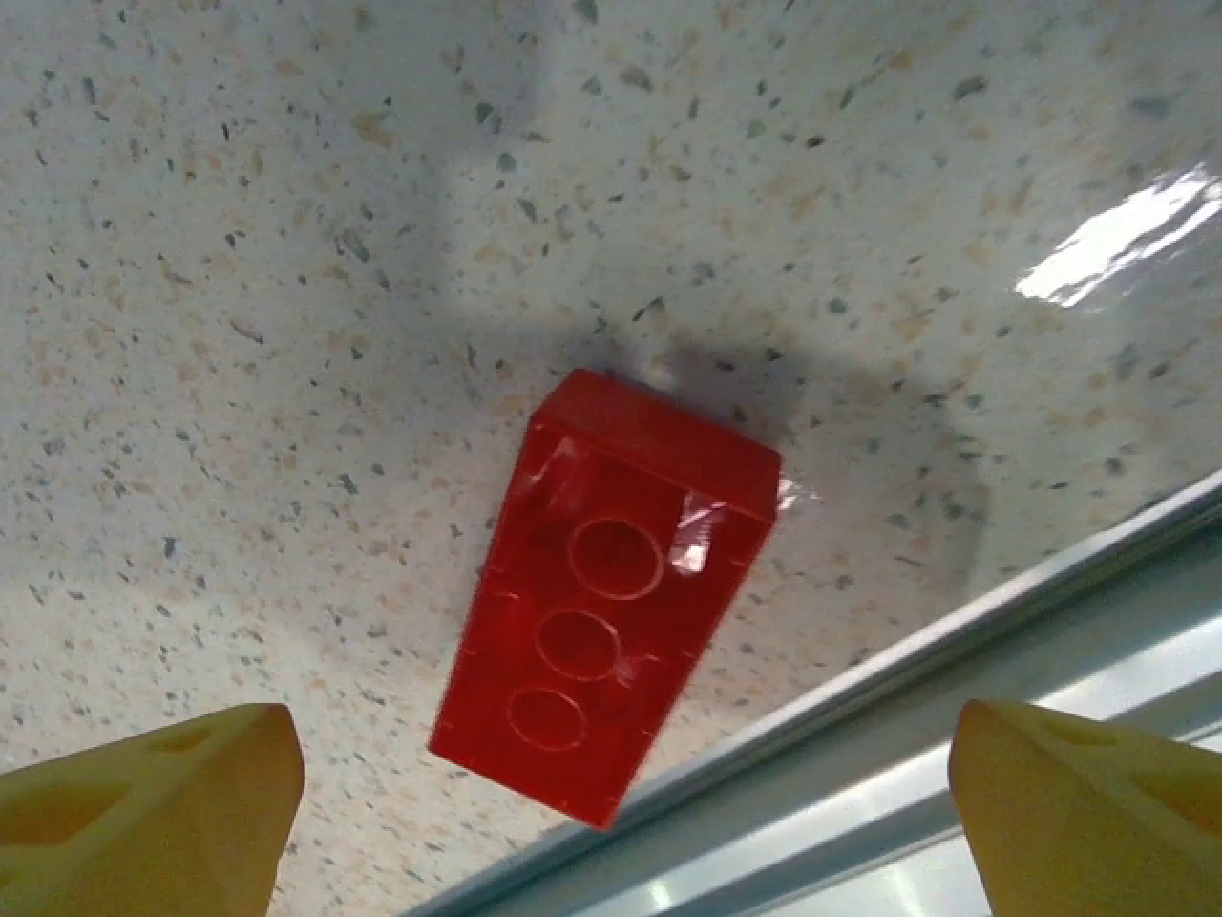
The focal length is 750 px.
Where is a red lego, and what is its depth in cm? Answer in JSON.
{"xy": [638, 514], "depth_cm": 9.1}
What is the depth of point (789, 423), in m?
0.105
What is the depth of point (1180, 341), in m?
0.088
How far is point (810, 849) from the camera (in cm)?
13.5
